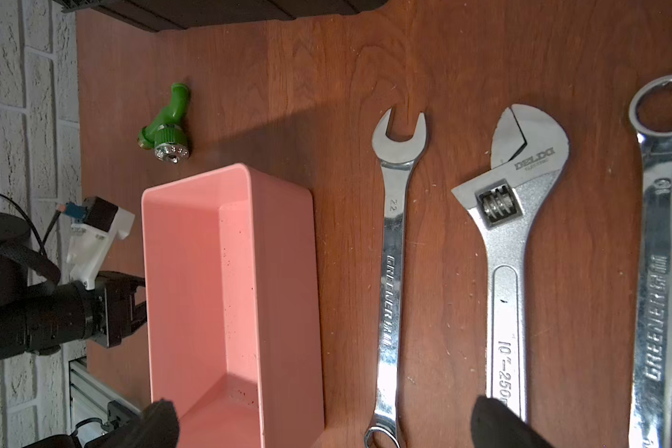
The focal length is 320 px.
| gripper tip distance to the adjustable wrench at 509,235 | 15.3 cm |
